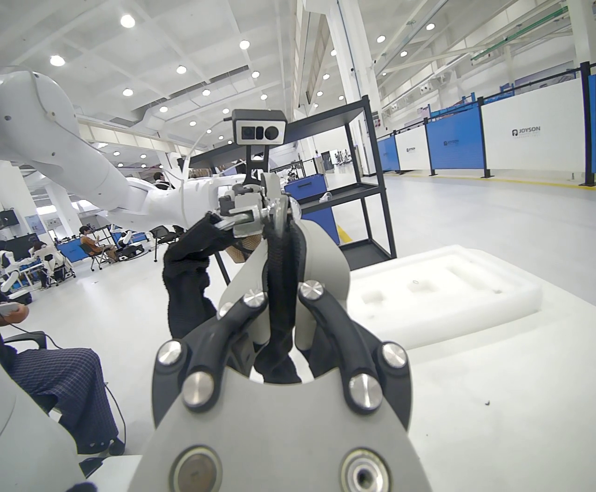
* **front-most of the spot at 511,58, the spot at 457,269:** The spot at 457,269.
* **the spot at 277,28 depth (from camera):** 13.5 ft.
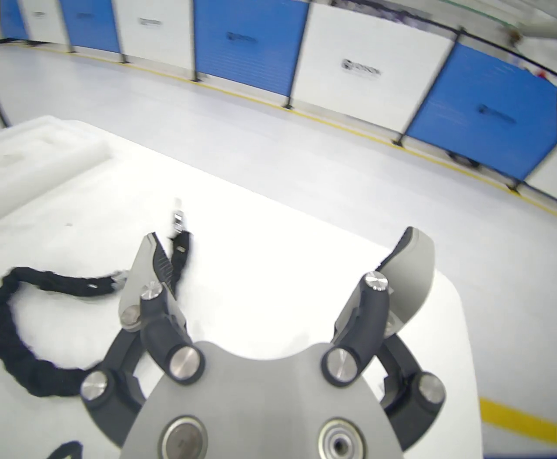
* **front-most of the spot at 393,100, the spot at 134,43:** The spot at 393,100.
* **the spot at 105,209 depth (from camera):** 1.2 ft.
